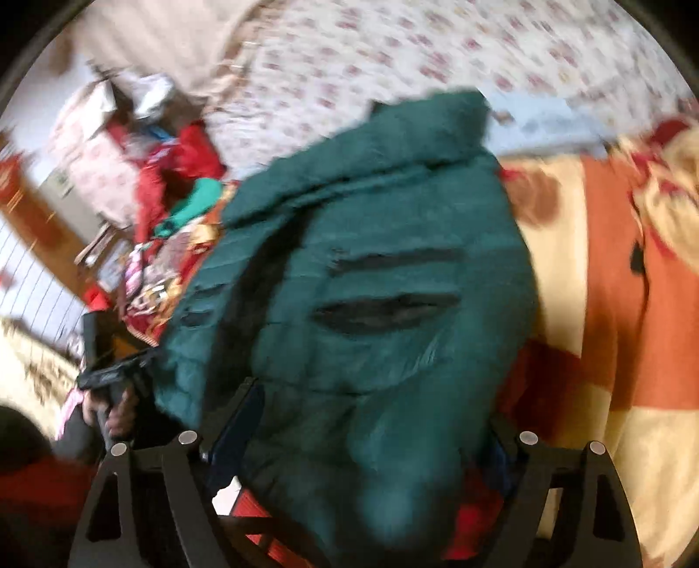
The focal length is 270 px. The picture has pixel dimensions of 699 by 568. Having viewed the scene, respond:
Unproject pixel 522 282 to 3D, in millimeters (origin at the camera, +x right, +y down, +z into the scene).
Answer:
(94, -15, 127)

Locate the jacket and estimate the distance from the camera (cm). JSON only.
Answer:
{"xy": [370, 306], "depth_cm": 17.8}

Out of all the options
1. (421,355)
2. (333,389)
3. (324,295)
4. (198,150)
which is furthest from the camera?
(198,150)

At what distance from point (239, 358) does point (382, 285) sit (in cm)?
13.4

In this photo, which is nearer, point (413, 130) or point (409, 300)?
point (409, 300)

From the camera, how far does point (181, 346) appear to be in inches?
11.92

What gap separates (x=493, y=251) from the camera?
0.488ft

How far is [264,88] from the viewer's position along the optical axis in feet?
1.790

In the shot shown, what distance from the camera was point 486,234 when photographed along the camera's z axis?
0.516ft

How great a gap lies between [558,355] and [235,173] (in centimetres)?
95.5

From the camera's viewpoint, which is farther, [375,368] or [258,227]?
[258,227]

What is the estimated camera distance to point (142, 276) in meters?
0.566

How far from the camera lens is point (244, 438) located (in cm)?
8.3

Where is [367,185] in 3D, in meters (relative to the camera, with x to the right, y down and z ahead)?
(0.018, -0.140, 0.281)

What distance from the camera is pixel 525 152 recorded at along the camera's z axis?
0.784 feet

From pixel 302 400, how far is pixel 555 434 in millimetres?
147

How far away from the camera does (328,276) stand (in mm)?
219

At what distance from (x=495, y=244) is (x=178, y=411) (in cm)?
35.9
